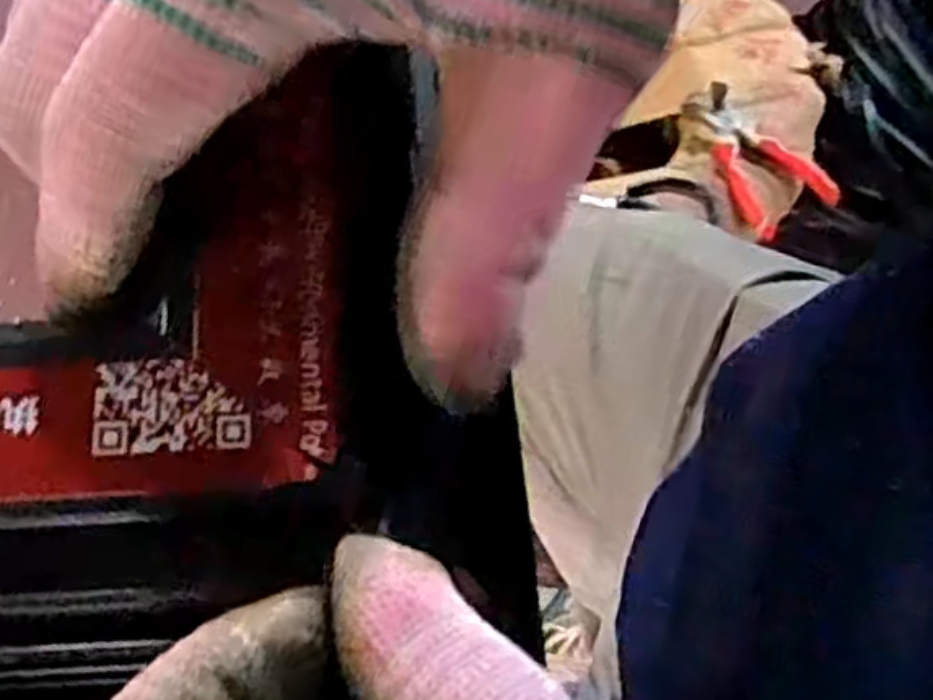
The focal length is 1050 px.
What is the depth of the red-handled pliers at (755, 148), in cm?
107.9
